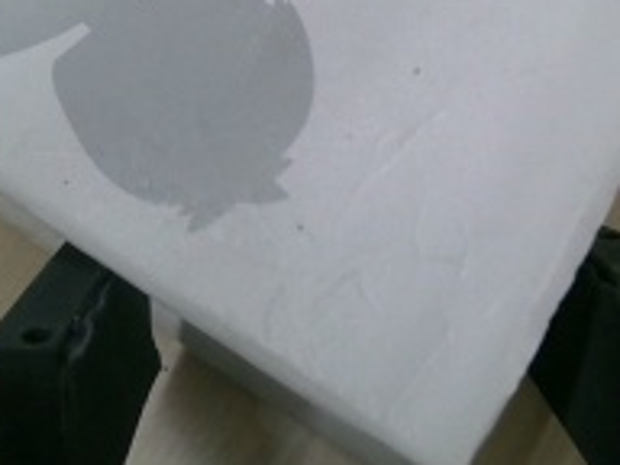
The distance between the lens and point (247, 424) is 11.4 centimetres.
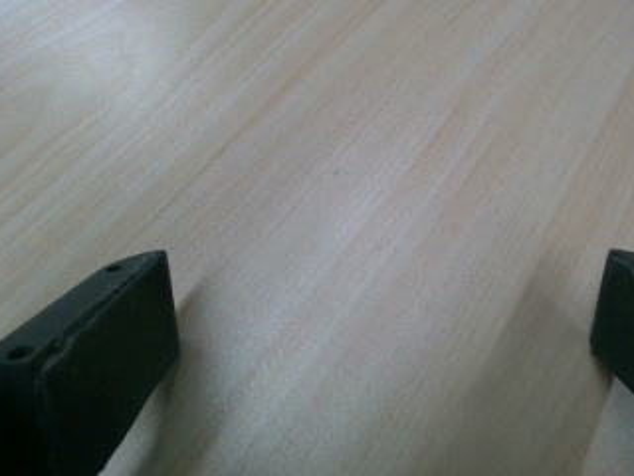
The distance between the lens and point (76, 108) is 13.3 centimetres.
